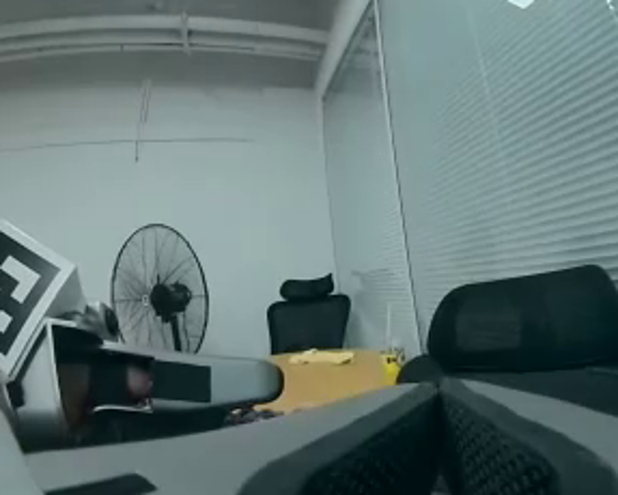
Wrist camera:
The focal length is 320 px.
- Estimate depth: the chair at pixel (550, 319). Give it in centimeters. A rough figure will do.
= 42
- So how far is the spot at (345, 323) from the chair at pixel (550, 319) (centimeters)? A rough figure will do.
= 140
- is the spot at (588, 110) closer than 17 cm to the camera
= Nope
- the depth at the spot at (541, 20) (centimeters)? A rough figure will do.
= 46
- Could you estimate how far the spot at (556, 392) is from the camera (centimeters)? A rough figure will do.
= 38
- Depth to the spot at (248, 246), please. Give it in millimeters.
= 2260
